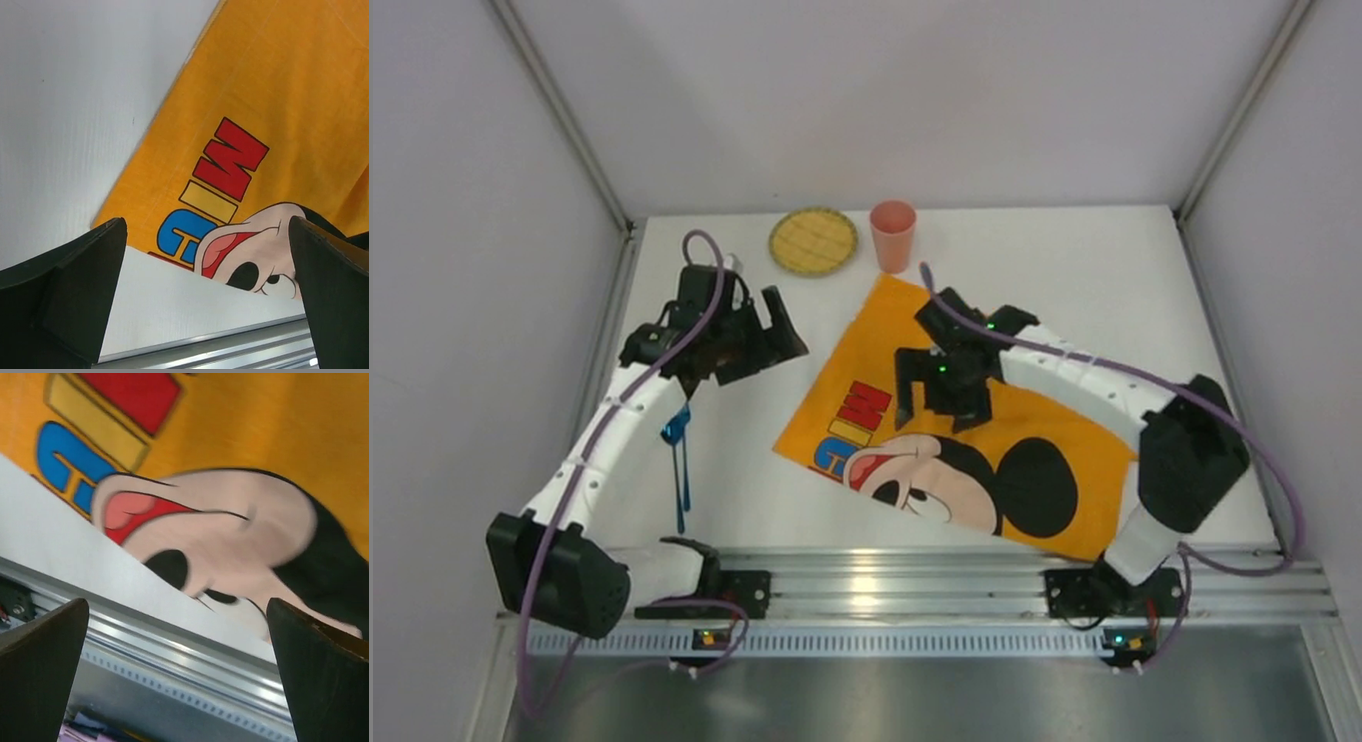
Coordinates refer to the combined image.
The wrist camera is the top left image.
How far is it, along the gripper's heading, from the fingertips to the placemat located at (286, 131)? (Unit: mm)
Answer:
~212 millimeters
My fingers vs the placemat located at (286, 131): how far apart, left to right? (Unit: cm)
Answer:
right: 9.9 centimeters
